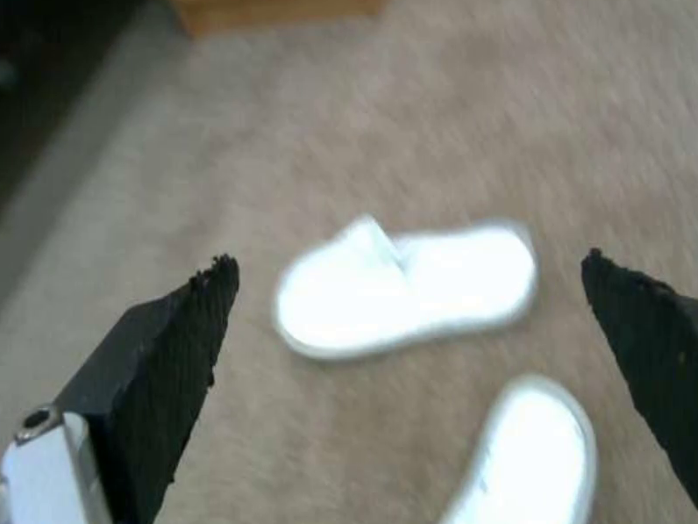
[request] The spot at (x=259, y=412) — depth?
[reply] Maybe 45.7 cm.
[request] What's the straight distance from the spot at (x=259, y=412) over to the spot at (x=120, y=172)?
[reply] About 46.4 cm, straight-line.
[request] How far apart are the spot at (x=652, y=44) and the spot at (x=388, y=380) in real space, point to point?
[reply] Roughly 43.6 cm.
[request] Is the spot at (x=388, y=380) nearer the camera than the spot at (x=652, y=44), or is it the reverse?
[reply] It looks like the spot at (x=388, y=380) is nearer.
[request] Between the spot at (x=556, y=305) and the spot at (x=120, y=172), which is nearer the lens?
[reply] The spot at (x=556, y=305) is closest.
